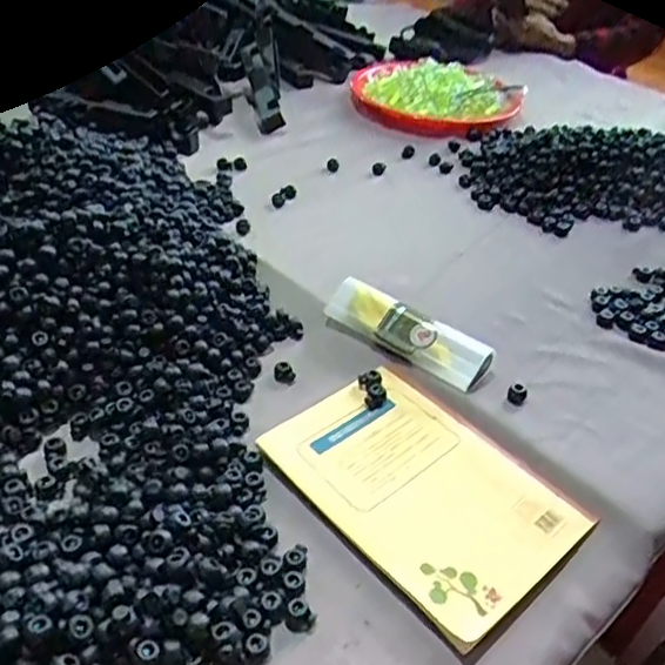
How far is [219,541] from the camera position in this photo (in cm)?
44.2

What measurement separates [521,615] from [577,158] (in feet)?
2.039

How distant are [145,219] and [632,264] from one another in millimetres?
510

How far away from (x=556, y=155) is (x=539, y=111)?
0.441m

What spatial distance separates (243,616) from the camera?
1.338 ft

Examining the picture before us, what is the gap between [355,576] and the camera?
0.448 m

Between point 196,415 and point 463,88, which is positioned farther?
point 463,88

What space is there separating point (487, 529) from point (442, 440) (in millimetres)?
78

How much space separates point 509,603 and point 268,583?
150mm

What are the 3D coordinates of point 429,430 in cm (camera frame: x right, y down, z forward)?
(7.5, 7.6, 53.2)

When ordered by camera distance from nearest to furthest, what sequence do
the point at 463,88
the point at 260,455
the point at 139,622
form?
1. the point at 139,622
2. the point at 260,455
3. the point at 463,88

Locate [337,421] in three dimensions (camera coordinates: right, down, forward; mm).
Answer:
(4, 69, 537)

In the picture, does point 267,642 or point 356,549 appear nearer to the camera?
point 267,642

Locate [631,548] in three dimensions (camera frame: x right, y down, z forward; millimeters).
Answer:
(202, 146, 463)

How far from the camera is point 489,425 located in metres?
0.539

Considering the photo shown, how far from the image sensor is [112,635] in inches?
15.05

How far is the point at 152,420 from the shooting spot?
1.722 ft

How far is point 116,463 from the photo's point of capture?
49.5 cm

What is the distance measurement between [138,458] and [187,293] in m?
0.166

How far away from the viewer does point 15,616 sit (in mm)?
382

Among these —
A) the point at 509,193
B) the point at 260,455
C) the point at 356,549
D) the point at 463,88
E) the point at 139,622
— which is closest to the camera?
the point at 139,622

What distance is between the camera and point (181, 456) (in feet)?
1.617

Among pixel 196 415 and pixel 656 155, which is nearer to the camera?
pixel 196 415
